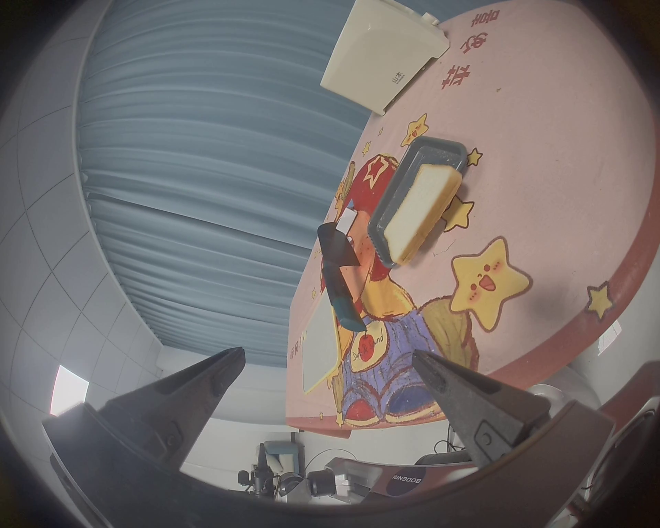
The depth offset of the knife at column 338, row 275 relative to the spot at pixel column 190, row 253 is -97cm.
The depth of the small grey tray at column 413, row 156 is 20cm.
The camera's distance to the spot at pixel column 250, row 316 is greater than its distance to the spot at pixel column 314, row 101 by 120cm.
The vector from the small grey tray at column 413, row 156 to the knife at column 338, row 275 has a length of 19cm.
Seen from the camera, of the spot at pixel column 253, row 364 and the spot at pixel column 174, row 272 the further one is the spot at pixel column 253, row 364.
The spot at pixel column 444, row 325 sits 13cm from the camera.
